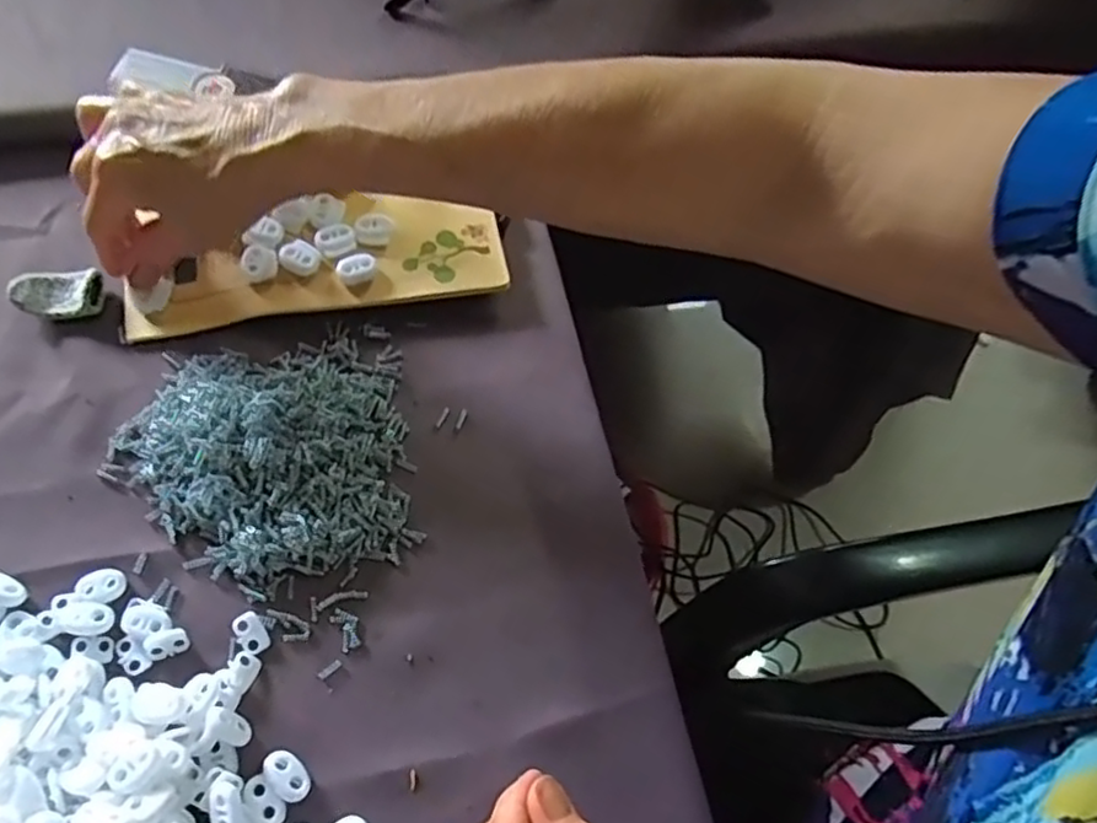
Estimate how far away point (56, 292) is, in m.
0.401
